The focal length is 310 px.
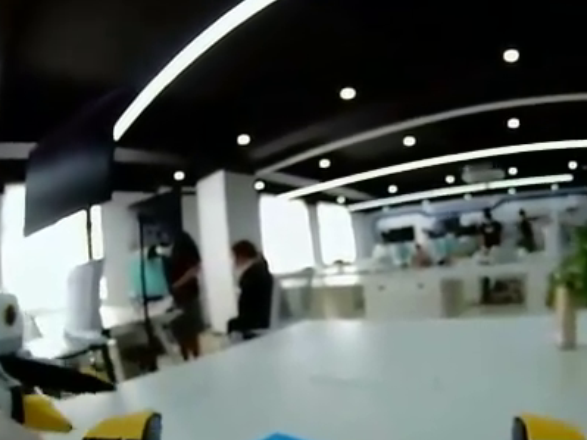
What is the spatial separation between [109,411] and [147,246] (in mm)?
1567

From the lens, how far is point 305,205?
451.7 cm

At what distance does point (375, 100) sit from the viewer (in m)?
2.949

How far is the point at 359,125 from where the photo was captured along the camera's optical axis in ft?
11.332

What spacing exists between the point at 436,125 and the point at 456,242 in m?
1.717

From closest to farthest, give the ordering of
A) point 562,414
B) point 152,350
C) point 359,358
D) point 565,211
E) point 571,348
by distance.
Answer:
1. point 562,414
2. point 571,348
3. point 359,358
4. point 152,350
5. point 565,211

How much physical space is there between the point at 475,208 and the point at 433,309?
245.8 cm

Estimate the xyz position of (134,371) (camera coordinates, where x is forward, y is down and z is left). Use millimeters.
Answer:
(2107, 1167, 1350)

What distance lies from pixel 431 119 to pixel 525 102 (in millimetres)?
1099

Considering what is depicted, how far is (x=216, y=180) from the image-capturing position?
399.1cm

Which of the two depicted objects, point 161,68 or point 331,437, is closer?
point 331,437

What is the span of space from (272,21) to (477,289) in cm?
401.2

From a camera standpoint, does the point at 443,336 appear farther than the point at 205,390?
Yes

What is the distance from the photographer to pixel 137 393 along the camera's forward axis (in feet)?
1.978

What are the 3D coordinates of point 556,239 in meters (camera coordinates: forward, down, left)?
(2.204, 0.087, -2.488)

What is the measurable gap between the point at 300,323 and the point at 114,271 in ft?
10.160

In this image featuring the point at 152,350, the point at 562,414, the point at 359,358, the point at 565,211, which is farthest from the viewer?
the point at 565,211

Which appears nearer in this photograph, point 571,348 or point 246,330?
point 571,348

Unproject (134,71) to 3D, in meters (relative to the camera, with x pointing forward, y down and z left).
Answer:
(2.119, -1.245, 1.319)

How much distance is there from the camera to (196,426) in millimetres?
452

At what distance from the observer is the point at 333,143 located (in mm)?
3842

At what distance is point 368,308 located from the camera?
2737mm

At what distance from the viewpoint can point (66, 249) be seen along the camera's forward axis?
3.079 meters
